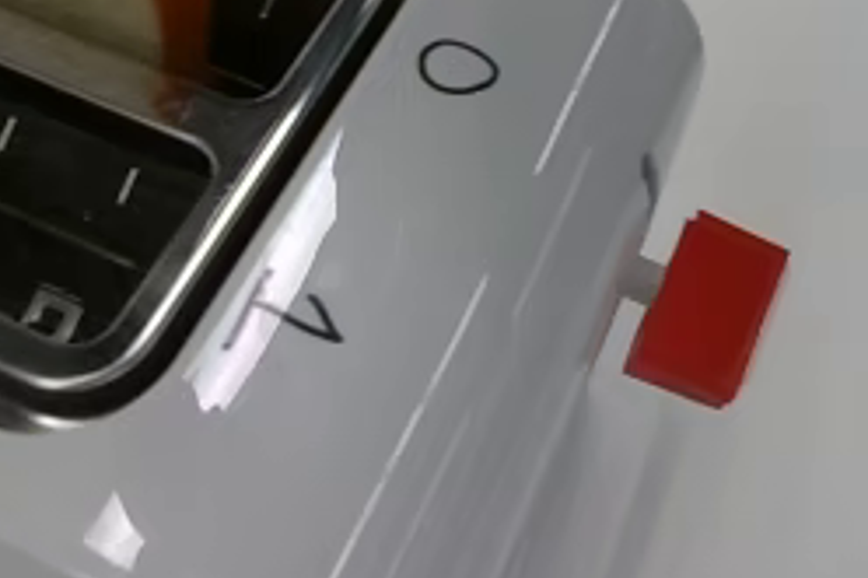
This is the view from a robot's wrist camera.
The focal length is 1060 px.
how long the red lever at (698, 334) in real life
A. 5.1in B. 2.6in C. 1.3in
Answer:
C.
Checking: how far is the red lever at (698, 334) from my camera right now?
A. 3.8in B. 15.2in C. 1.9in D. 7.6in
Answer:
D.
